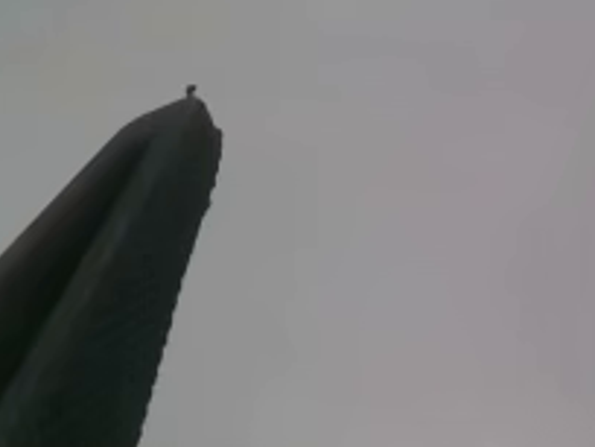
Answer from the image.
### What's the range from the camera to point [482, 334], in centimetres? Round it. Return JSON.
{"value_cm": 27}

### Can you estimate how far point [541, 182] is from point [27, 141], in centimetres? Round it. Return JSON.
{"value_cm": 18}

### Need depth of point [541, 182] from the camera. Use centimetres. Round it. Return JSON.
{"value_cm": 31}

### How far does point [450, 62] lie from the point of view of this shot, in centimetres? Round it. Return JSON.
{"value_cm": 36}

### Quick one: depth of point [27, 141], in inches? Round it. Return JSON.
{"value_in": 14}

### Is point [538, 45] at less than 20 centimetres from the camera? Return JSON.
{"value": false}

